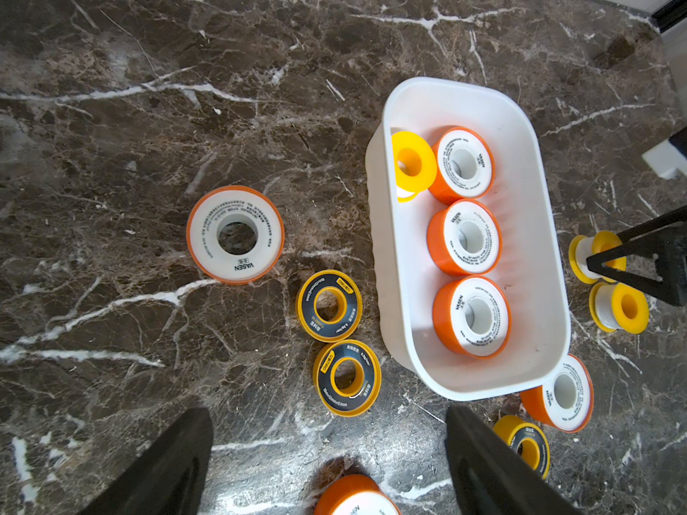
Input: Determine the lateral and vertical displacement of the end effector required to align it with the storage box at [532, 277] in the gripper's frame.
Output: Go 8 inches right and 2 inches down.
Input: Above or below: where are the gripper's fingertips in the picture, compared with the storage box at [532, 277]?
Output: The gripper's fingertips appear below the storage box at [532, 277] in the picture.
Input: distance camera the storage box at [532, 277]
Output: Its depth is about 11 inches.
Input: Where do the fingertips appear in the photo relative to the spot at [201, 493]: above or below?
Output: The fingertips appear above the spot at [201, 493] in the photo.
